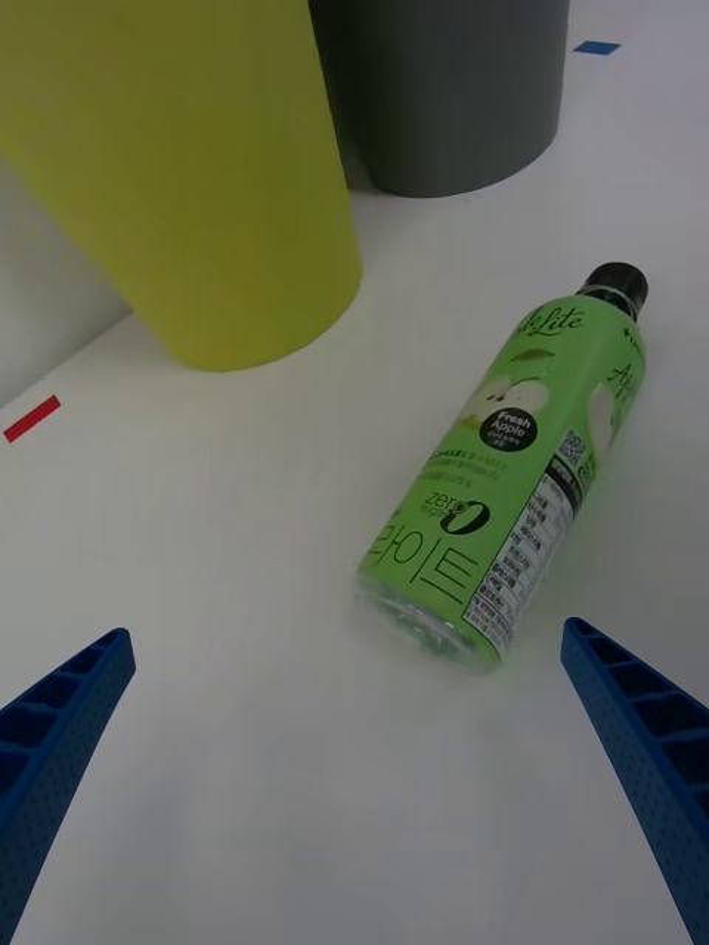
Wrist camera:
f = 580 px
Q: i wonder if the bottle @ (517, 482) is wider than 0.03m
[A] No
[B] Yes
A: [B] Yes
